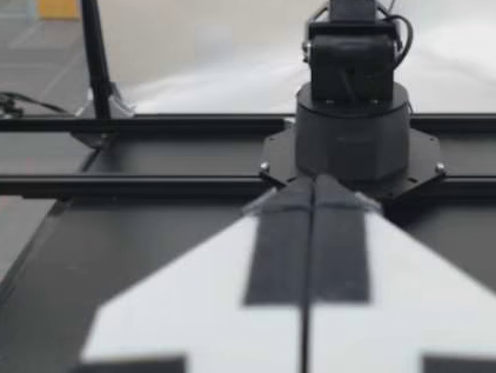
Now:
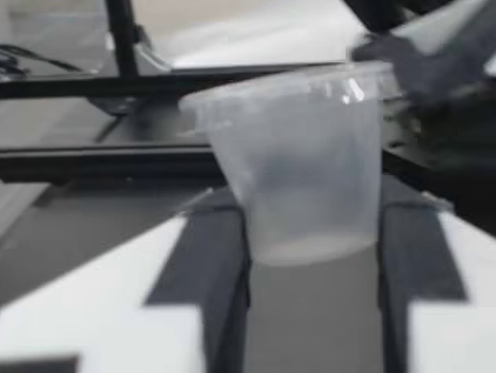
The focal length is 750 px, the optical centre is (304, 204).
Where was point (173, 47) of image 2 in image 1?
[134, 95]
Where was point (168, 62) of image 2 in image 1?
[132, 109]
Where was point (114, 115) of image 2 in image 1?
[94, 148]
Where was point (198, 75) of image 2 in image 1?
[153, 120]
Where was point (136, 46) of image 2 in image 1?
[110, 98]
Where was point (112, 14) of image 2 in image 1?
[92, 74]
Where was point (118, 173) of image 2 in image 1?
[106, 194]
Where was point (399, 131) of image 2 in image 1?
[294, 170]
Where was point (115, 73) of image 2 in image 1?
[93, 116]
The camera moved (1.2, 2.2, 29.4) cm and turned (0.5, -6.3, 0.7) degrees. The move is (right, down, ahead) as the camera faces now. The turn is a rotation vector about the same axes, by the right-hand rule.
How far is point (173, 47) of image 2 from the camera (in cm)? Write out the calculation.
Same point in image 1: (134, 95)
Lens distortion: small
With the camera's turn undone = (134, 95) rotated by (-0.5, 6.3, -0.7) degrees = (218, 105)
Shift in y = 105 - 47 = 58 px
Pixels from centre = 105 - 204 = -99 px
Depth = (focal length * move down - pixels from centre * move ahead) / shift = (750 * 2.2 - (-99) * 29.4) / 58 = (1650 - (-2910.6)) / 58 = 4560.6 / 58 = 78.6 cm
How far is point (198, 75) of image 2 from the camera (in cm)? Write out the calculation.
Same point in image 1: (153, 120)
Lens distortion: small
With the camera's turn undone = (153, 120) rotated by (-0.5, 6.3, -0.7) degrees = (236, 129)
Shift in y = 129 - 75 = 54 px
Pixels from centre = 129 - 204 = -75 px
Depth = (focal length * move down - pixels from centre * move ahead) / shift = (750 * 2.2 - (-75) * 29.4) / 54 = (1650 - (-2205)) / 54 = 3855 / 54 = 71.4 cm
